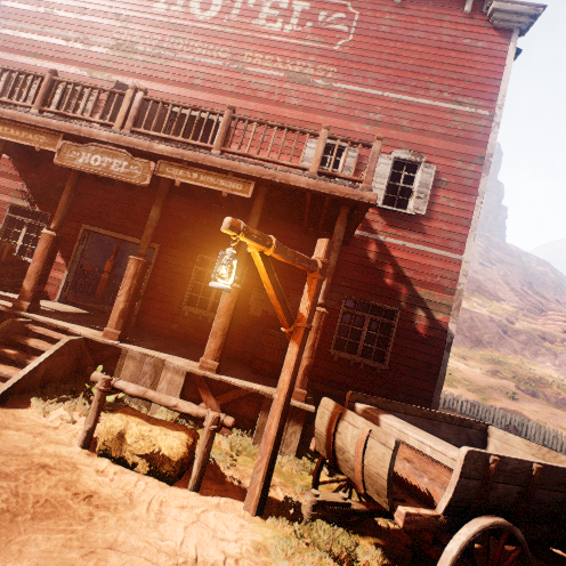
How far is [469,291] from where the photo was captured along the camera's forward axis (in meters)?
59.1

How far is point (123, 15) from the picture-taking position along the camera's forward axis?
35.3ft

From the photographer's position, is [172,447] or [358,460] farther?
[172,447]

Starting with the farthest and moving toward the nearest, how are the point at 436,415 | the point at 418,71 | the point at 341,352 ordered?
the point at 418,71
the point at 341,352
the point at 436,415

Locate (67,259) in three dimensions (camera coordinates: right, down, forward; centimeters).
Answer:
(-612, -67, 988)

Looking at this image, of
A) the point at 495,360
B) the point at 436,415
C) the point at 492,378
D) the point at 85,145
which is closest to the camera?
the point at 436,415

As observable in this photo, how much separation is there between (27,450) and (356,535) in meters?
4.02

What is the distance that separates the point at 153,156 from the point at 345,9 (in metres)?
7.61

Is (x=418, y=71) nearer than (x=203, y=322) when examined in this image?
No

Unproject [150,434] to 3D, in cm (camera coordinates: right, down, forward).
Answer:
(-166, 186, 449)

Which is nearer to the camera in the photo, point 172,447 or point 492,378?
point 172,447

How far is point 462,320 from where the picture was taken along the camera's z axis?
45.5m

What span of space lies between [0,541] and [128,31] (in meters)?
12.9

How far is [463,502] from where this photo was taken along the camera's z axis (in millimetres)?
3399

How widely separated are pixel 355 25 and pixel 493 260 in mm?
71216

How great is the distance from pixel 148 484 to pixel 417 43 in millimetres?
12103

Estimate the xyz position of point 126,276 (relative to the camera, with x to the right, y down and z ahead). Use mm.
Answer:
(-3084, -126, 6920)

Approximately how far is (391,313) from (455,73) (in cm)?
680

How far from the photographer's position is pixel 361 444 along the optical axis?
3.52 m

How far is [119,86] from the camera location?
9276mm

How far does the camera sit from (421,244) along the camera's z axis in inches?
379

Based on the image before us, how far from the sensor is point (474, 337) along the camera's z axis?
43.4m

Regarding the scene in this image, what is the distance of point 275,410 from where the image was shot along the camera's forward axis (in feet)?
14.6
